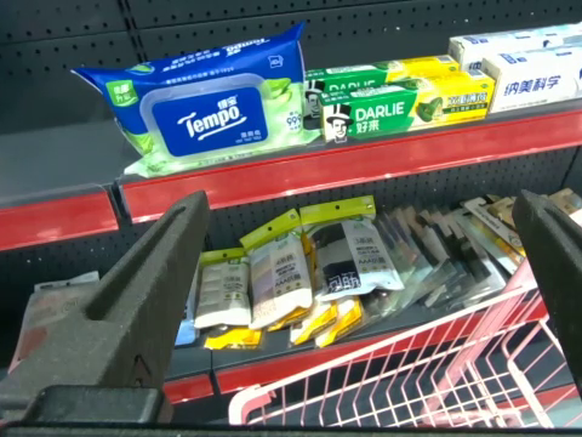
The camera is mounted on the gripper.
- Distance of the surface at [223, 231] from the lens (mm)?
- 857 mm
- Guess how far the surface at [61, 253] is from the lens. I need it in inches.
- 31.8 in
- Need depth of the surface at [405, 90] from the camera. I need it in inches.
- 16.6 in
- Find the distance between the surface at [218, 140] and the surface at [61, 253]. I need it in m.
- 0.567 m
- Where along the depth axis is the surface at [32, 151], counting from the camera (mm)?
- 469 mm
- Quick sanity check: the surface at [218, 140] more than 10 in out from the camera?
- yes
